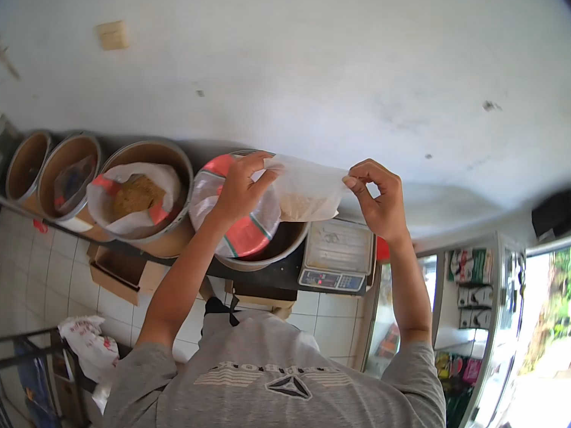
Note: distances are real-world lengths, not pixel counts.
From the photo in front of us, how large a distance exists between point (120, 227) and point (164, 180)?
0.667ft

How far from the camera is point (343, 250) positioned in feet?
3.429

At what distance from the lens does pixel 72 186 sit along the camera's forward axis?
0.784 m

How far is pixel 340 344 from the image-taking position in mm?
1447

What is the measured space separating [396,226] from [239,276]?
891 mm

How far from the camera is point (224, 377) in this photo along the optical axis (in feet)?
0.724

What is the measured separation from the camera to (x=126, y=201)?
741 millimetres

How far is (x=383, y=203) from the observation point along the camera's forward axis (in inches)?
11.66

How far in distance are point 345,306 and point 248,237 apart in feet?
3.821

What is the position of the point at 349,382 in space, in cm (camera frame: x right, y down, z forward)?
(8.8, 22.6, 24.5)

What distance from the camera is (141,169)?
618 mm

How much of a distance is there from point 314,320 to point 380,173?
1366 mm

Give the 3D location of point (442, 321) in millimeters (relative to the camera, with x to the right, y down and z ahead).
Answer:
(738, 497, 816)

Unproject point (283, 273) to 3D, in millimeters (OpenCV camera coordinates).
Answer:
(-9, 285, 1096)

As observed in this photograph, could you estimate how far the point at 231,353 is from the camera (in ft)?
0.982

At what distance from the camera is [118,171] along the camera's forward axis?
60.9 cm
